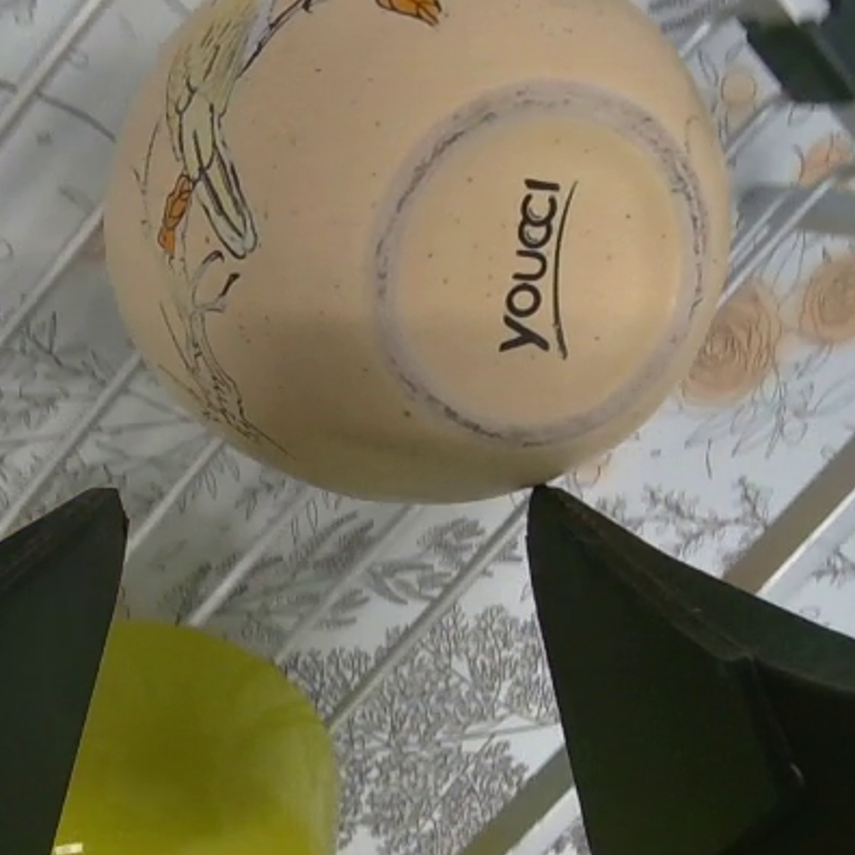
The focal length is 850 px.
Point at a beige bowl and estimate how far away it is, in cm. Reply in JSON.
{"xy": [419, 210], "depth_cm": 11.5}
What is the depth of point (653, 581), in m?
0.099
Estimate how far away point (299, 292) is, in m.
0.119
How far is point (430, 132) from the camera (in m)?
0.114
